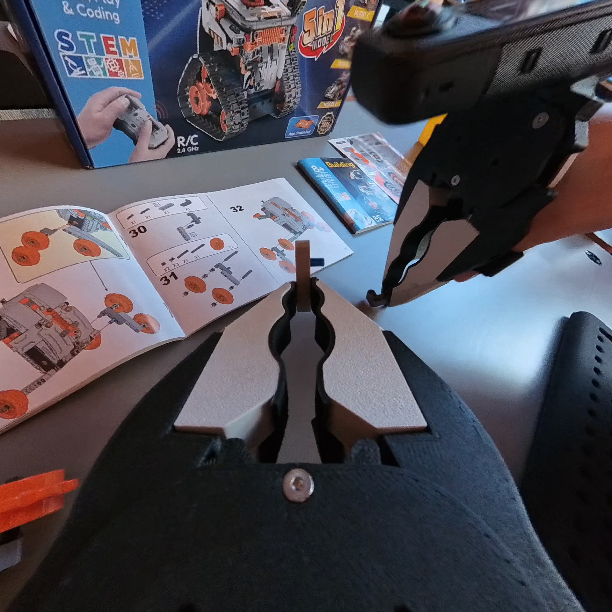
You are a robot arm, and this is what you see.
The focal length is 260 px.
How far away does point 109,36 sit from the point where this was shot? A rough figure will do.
17 cm
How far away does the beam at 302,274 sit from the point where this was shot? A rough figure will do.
14 cm
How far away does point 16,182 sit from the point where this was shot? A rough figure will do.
19 cm
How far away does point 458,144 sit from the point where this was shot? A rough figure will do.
15 cm
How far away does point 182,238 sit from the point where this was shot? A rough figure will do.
21 cm
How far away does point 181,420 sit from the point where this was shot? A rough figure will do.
7 cm
